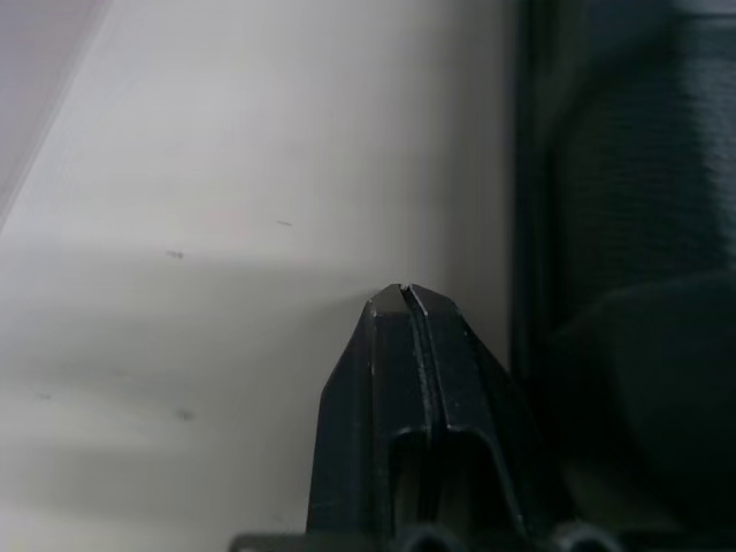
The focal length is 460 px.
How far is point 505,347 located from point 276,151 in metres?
0.074

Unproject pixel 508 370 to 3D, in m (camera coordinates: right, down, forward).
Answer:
(0.026, 0.017, 0.085)

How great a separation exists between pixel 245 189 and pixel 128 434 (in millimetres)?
62

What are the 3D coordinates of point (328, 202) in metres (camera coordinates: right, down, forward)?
(-0.010, -0.018, 0.112)

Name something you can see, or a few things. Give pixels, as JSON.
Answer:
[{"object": "case wall", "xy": [621, 229]}]

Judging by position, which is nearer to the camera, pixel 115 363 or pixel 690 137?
pixel 690 137

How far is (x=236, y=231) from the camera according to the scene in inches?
4.34

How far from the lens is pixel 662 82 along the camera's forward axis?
61 millimetres

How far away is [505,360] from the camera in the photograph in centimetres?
8.6

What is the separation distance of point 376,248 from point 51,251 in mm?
79

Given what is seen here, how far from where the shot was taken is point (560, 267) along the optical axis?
7.7 centimetres

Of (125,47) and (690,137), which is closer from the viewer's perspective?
(690,137)

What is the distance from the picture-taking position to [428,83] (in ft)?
0.397

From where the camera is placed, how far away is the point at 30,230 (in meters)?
0.112

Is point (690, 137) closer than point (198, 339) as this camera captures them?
Yes

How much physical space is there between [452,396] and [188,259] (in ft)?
0.244

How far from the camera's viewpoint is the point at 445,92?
120 mm

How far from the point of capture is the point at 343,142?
117 mm
